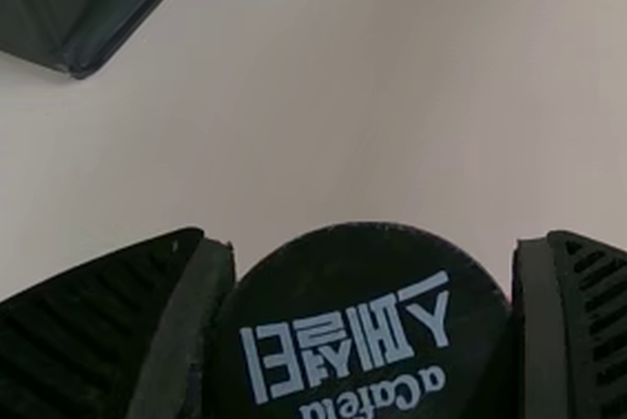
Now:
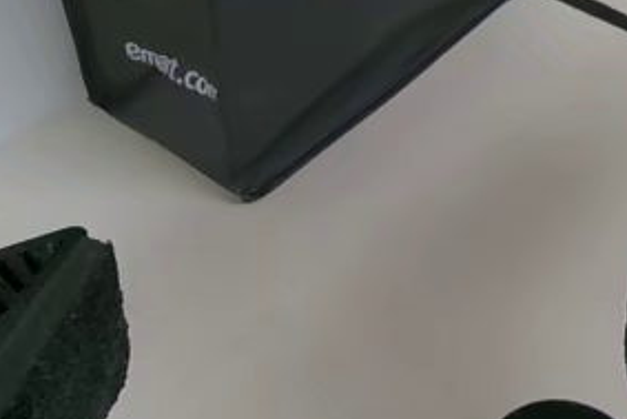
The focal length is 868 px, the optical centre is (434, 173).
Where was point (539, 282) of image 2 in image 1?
[443, 93]
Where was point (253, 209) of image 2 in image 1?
[90, 84]
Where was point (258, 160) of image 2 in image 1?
[78, 26]
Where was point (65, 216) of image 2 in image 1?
out of view
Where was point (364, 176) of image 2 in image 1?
[216, 19]
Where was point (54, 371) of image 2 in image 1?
on the gripper
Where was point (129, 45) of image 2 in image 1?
out of view
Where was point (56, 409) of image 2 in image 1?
on the gripper
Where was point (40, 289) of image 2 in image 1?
on the gripper
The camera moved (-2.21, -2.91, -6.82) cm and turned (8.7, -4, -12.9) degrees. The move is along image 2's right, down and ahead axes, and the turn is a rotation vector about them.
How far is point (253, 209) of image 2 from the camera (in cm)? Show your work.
Match in image 1: (90, 84)
Lens distortion: small
Corrected for the turn = (90, 84) rotated by (-8.7, 4, 12.9) degrees = (174, 150)
Shift in x = 174 − 253 = -79 px
Pixels from centre = 174 − 434 = -260 px
Depth = (focal length × move right − pixels from centre × move ahead) ÷ shift = (868 × (-2.21) − (-260) × (-6.82)) ÷ (-79) = (-1918.28 − 1773.2) ÷ (-79) = -3691.48 ÷ (-79) = 46.7 cm
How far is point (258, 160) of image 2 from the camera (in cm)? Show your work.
Match in image 1: (78, 26)
Lens distortion: small
Corrected for the turn = (78, 26) rotated by (-8.7, 4, 12.9) degrees = (178, 95)
Shift in x = 178 − 258 = -80 px
Pixels from centre = 178 − 434 = -256 px
Depth = (focal length × move right − pixels from centre × move ahead) ÷ shift = (868 × (-2.21) − (-256) × (-6.82)) ÷ (-80) = (-1918.28 − 1745.92) ÷ (-80) = -3664.2 ÷ (-80) = 45.8 cm
